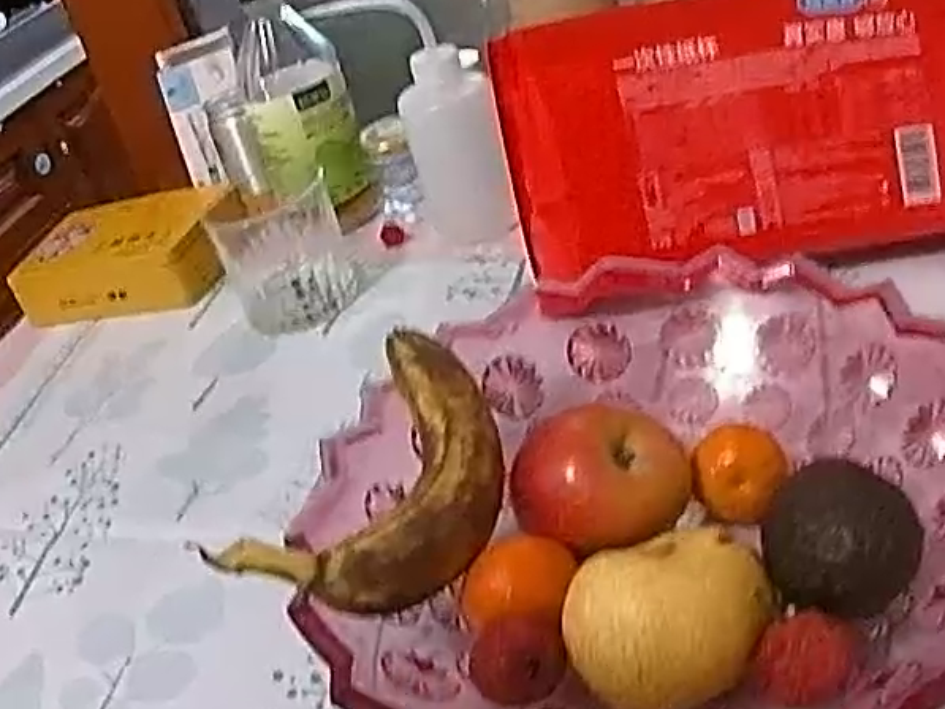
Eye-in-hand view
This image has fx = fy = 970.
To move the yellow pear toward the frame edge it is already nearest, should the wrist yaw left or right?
Left
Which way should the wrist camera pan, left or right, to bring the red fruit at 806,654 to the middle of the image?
Right
